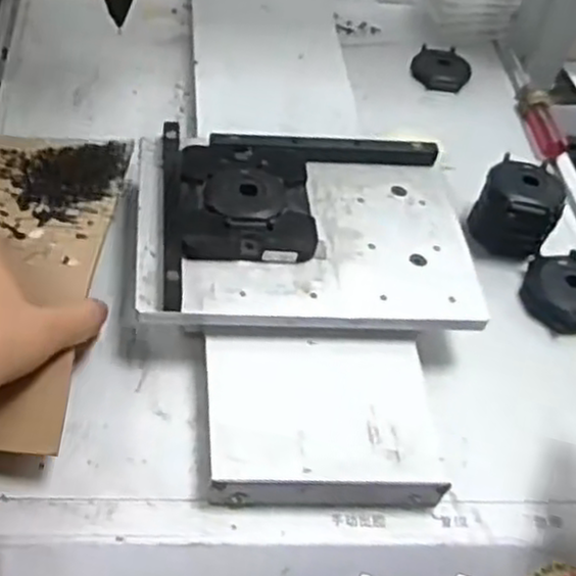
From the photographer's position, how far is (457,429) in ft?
1.418

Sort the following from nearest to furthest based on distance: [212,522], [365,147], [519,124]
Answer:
[212,522] → [365,147] → [519,124]

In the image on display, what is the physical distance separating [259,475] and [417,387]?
4.15 inches

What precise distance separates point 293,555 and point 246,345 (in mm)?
115

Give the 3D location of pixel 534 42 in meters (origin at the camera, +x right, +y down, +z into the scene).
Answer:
(0.201, -0.204, 0.670)

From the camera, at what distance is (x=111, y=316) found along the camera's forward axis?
0.439 m

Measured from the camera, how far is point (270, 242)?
433mm

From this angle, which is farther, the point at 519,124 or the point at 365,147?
the point at 519,124

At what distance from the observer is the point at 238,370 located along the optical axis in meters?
0.405

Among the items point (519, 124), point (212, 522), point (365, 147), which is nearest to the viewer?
point (212, 522)

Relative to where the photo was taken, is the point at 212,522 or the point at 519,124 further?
the point at 519,124

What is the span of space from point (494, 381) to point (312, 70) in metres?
0.282

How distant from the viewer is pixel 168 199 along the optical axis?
445 millimetres

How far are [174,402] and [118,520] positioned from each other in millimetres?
74

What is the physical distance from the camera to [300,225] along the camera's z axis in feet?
1.463

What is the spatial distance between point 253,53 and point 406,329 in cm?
28.3

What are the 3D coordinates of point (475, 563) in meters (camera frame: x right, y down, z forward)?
(0.092, 0.141, 0.387)

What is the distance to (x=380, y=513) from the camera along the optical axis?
15.27 inches

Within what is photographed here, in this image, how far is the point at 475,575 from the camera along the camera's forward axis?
0.386 metres

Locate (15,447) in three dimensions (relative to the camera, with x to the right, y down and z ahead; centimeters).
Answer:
(-13.5, 7.9, 34.9)

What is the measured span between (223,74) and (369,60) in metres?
0.141

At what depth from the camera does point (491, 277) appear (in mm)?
518
